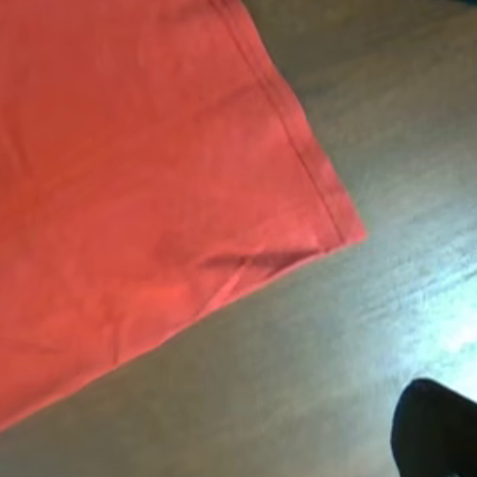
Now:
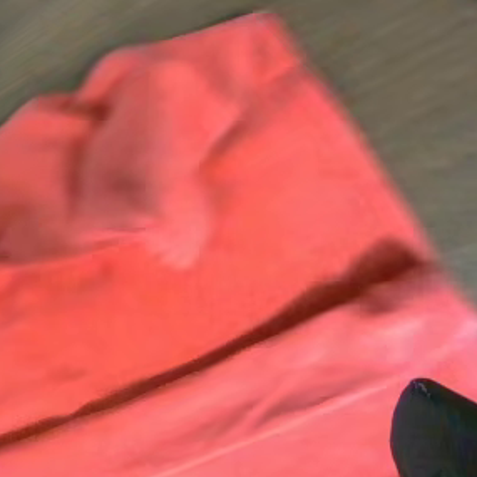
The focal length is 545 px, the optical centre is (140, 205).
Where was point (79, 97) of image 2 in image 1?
out of view
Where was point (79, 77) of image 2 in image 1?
out of view
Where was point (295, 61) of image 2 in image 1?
out of view
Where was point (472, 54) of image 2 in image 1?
out of view
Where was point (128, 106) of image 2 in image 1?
out of view
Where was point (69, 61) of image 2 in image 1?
out of view
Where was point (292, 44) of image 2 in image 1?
out of view
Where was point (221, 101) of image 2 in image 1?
out of view
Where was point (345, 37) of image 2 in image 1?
out of view
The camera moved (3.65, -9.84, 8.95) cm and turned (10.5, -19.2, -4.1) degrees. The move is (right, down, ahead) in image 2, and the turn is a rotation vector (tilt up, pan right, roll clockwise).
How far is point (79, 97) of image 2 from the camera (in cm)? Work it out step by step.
In image 1: out of view, so can't triangulate
Depth by eye ≈ 28.2 cm
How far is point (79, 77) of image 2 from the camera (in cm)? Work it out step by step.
In image 1: out of view, so can't triangulate
Depth by eye ≈ 30.0 cm
